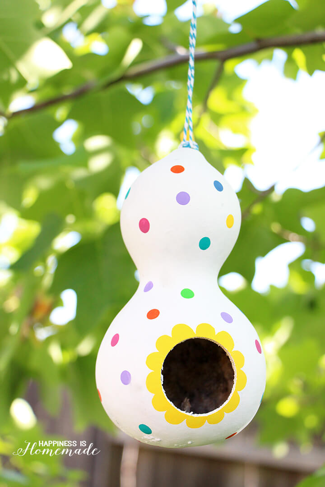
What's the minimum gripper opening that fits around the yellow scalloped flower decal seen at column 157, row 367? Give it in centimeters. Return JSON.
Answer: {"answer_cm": 7.5}
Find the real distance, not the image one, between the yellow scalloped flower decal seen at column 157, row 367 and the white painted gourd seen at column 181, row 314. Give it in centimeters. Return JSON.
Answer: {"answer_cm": 4.4}
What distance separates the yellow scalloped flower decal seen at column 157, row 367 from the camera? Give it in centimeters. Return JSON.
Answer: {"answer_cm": 54.2}
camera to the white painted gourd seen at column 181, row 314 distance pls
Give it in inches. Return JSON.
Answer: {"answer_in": 21.8}
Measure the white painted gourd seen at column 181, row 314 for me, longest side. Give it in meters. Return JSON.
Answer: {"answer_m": 0.234}
